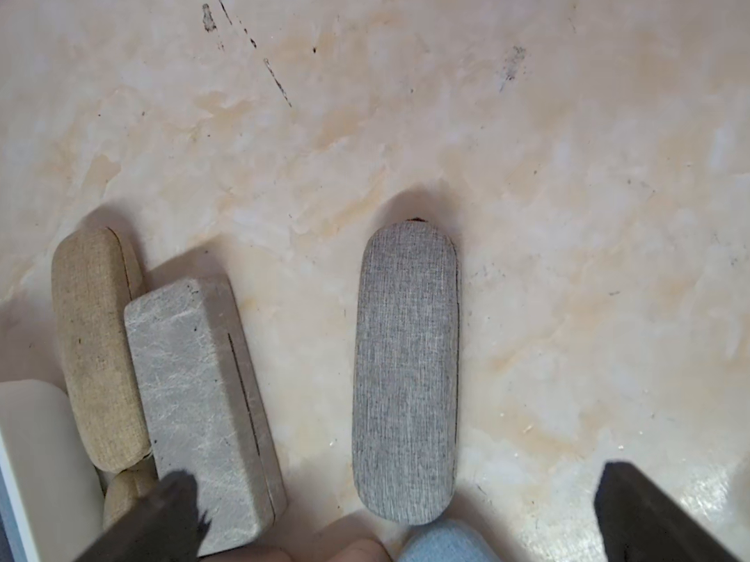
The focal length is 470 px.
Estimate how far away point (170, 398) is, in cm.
31.1
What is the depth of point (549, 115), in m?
0.289
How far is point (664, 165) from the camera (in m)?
0.269
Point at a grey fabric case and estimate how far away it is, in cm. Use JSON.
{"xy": [406, 366], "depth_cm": 26.9}
